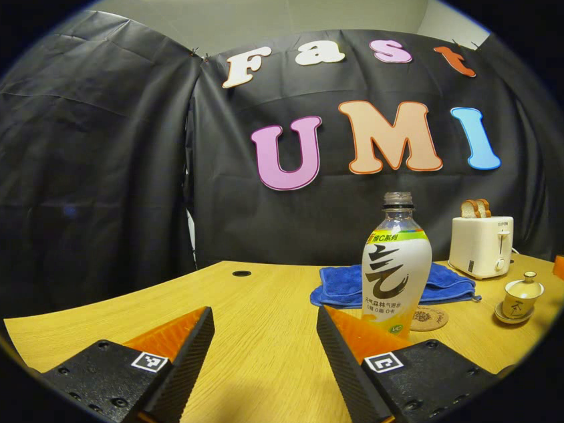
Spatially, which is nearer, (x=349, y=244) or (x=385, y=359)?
(x=385, y=359)

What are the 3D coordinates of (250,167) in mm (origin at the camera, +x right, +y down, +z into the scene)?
(-131, -214, 888)

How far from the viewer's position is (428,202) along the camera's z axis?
64.5 cm

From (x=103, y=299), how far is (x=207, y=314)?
0.72 m

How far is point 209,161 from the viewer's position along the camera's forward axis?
85.7 cm

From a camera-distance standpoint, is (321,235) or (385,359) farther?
(321,235)

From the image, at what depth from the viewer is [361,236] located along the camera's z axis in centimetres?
73.1

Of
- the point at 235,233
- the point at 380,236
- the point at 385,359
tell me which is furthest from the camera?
the point at 235,233

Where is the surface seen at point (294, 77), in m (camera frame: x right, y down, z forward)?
(0.067, -0.708, 0.815)

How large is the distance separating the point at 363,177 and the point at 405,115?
0.34 metres

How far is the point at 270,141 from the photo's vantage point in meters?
0.86

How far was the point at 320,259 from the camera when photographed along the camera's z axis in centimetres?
78.3

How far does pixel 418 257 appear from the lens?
0.491 feet

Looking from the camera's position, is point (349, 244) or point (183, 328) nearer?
point (183, 328)

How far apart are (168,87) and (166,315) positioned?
106.9cm

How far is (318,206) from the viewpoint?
782 millimetres

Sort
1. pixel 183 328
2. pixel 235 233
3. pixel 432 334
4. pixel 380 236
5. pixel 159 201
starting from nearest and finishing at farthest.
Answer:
pixel 183 328 < pixel 380 236 < pixel 432 334 < pixel 159 201 < pixel 235 233

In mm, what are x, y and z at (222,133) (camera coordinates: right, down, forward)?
(-273, -414, 908)

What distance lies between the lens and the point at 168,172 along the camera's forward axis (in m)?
0.77

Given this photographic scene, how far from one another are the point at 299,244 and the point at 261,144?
495 millimetres

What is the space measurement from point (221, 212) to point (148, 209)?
29.3cm

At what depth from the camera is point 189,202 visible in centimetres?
84.5

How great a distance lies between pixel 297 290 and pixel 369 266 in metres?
0.33
